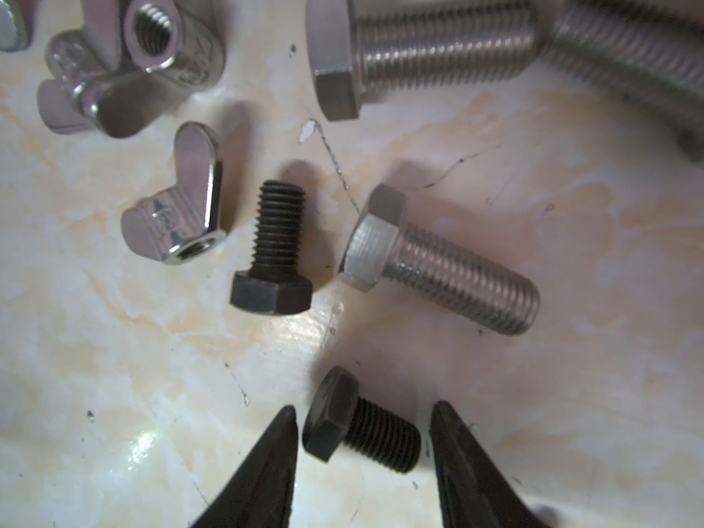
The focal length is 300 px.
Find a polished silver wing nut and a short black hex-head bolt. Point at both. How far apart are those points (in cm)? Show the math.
Polished silver wing nut: pixel (176, 219), depth: about 8.4 cm
Short black hex-head bolt: pixel (364, 435), depth: about 9.1 cm
Offset across the image: about 8.1 cm
Depth offset = 9.1 - 8.4 = 0.7 cm
Straight-line distance = sqrt(offset across the image^2 + depth offset^2) = sqrt(8.1^2 + 0.7^2) = 8.1 cm
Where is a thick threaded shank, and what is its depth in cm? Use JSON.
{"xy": [442, 274], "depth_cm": 7.3}
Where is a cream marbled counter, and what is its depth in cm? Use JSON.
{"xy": [90, 356], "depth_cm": 12.0}
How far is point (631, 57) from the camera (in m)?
0.061
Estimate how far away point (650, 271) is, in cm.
8.0
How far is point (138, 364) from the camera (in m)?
0.117
